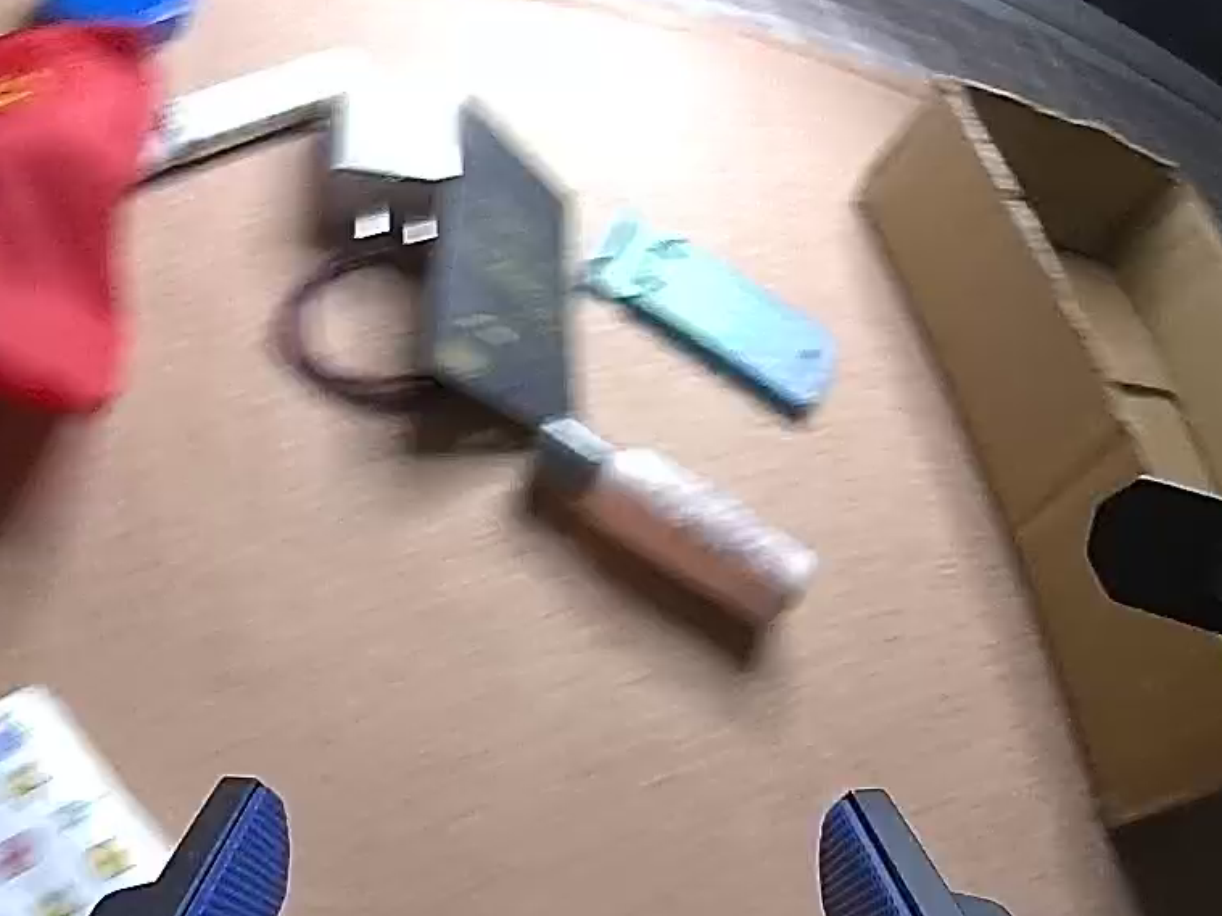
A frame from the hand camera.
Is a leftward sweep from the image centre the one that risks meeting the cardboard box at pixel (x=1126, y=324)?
no
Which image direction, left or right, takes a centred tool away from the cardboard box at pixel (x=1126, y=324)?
left
